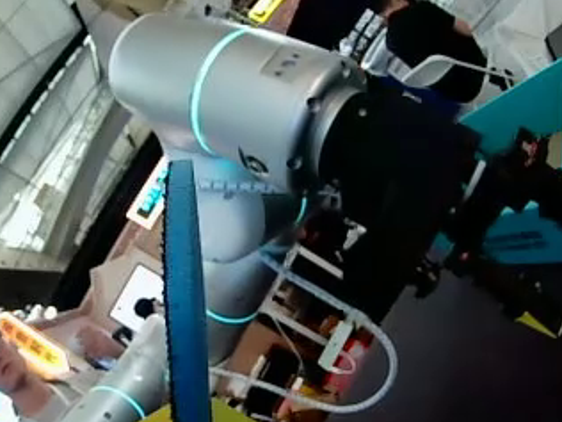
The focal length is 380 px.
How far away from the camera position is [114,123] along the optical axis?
6276mm

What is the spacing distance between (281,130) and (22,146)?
603.1 centimetres

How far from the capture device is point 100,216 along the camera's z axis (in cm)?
679.4

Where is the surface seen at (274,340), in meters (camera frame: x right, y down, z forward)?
(-0.025, 0.938, 2.619)

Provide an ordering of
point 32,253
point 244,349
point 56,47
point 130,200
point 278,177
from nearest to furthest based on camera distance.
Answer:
point 278,177 → point 244,349 → point 56,47 → point 32,253 → point 130,200

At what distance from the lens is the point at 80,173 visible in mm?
6064

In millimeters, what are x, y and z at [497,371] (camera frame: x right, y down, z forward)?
(362, 232, 490)

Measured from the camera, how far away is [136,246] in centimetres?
701.6

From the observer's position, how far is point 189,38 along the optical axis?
0.725ft

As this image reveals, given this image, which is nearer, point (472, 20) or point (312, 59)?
point (312, 59)

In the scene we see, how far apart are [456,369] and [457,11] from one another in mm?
3997

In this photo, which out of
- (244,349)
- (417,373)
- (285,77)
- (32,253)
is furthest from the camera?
(32,253)

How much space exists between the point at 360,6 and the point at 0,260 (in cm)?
740.3

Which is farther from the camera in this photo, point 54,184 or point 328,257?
point 54,184

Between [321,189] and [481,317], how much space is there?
1.798 feet

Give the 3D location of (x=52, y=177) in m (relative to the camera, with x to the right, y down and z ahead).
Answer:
(-3.836, -0.692, 5.536)

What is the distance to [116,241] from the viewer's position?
6.965 metres

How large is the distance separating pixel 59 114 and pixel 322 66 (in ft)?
20.851

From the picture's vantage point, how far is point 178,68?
22.2cm

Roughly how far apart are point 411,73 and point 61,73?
5.233 m

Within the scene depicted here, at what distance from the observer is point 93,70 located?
5.584 meters

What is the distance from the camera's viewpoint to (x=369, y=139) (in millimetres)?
188

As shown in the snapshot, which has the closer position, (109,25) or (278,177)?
(278,177)
